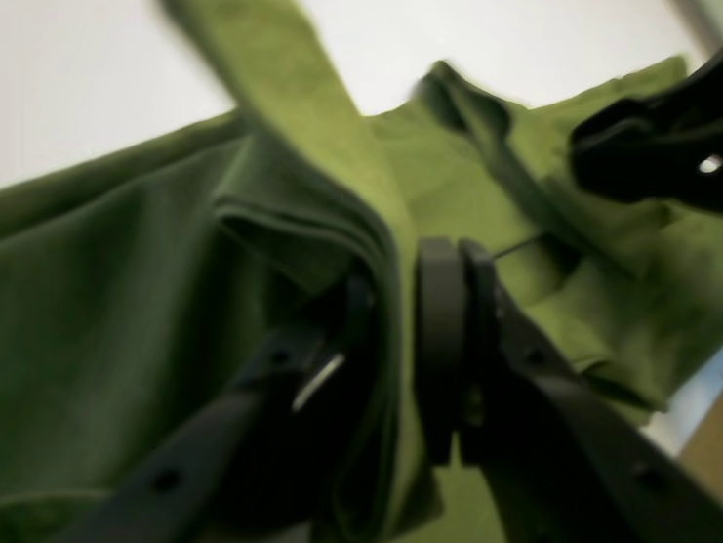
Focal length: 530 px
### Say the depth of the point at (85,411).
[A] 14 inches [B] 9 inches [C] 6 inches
C

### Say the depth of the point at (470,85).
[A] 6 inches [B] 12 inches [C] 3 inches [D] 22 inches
B

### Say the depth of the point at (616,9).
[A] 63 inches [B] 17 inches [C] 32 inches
B

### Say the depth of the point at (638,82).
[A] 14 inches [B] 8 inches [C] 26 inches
A

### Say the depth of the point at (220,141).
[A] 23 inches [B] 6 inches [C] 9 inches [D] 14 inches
C

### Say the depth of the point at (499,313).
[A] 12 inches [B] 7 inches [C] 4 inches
C

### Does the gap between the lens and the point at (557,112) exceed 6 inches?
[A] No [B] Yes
B

